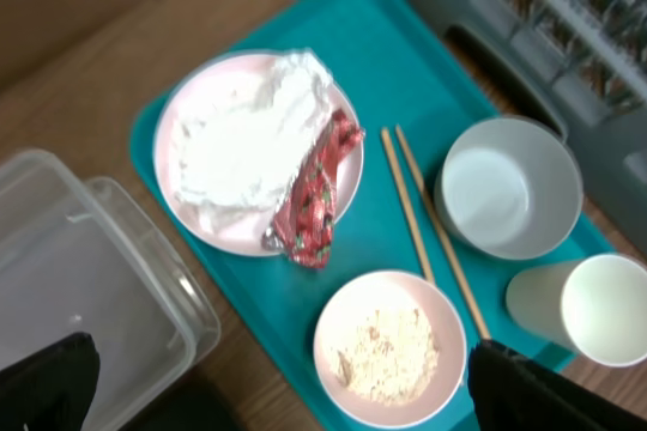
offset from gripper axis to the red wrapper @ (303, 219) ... right: 1.5 centimetres, down: 6.9 centimetres
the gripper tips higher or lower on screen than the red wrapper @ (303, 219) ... lower
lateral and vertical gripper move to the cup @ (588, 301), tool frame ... right: 21.8 centimetres, down: 10.3 centimetres
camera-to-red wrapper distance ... 31.7 centimetres
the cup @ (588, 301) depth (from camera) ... 27.5 centimetres
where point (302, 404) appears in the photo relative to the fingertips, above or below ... below
